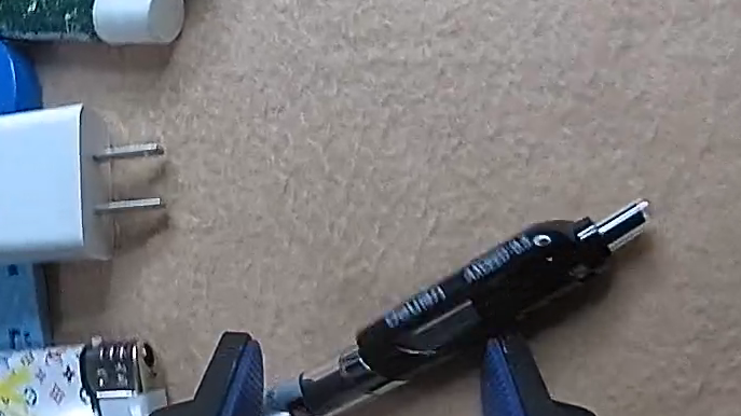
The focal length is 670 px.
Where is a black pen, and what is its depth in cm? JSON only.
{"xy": [475, 293], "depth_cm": 11.7}
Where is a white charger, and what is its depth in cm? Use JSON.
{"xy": [10, 196], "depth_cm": 13.5}
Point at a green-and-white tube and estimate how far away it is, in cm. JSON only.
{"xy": [80, 13], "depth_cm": 15.4}
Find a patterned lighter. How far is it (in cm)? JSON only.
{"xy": [33, 389], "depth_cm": 13.9}
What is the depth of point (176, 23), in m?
0.158
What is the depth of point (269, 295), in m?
0.141
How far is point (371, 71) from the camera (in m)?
0.143
